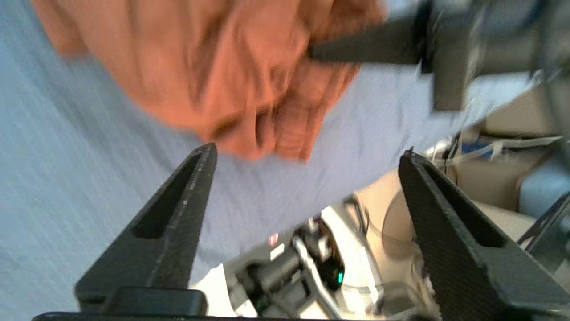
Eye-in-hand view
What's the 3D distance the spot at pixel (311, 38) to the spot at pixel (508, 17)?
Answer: Around 10.9 centimeters, point to point.
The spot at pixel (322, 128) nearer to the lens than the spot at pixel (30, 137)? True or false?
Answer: false
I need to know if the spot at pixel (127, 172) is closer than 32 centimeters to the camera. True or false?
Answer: true
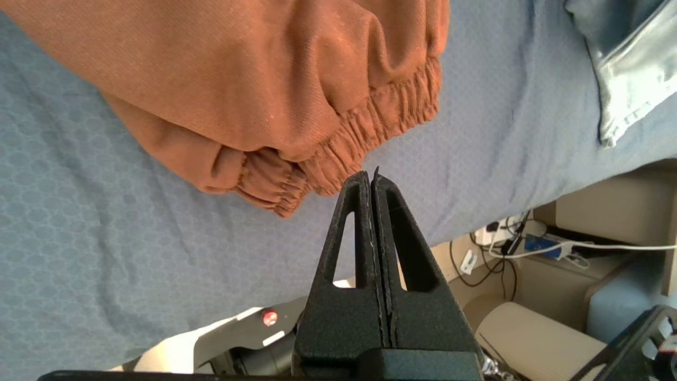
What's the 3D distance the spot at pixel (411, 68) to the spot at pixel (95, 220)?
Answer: Around 18.4 centimeters, point to point.
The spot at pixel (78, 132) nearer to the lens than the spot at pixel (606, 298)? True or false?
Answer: true
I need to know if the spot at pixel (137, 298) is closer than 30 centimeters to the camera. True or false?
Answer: true
